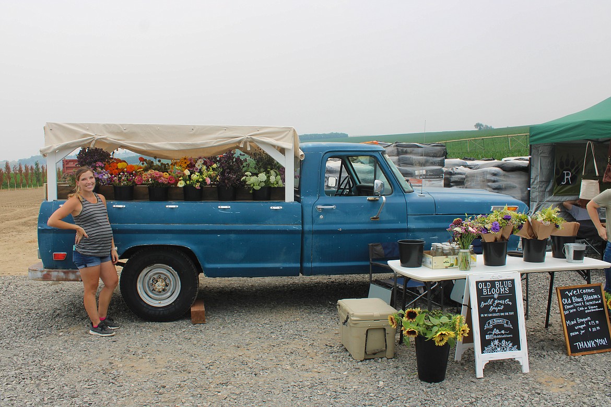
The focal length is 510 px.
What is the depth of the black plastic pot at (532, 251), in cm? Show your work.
Edges: (522, 250), (546, 250)
Physical size ~ 22.7 cm
Apparent size = 546 - 522 = 24 px
Depth = focal length * physical size / apparent size = 510 * 22.7 / 24 = 482.4 cm
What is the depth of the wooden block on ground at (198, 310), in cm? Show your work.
Edges: (197, 299), (198, 323)
Physical size ~ 26.6 cm
Apparent size = sqrt((198 - 197)**2 + (323 - 299)**2) = 24 px
Depth = focal length * physical size / apparent size = 510 * 26.6 / 24 = 565.2 cm
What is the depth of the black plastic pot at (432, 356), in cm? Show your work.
Edges: (431, 339), (431, 382)
Physical size ~ 35.2 cm
Apparent size = 382 - 339 = 43 px
Depth = focal length * physical size / apparent size = 510 * 35.2 / 43 = 417.5 cm
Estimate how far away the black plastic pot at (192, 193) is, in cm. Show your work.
Edges: (183, 193), (202, 193)
Physical size ~ 21.9 cm
Apparent size = 202 - 183 = 19 px
Depth = focal length * physical size / apparent size = 510 * 21.9 / 19 = 587.8 cm
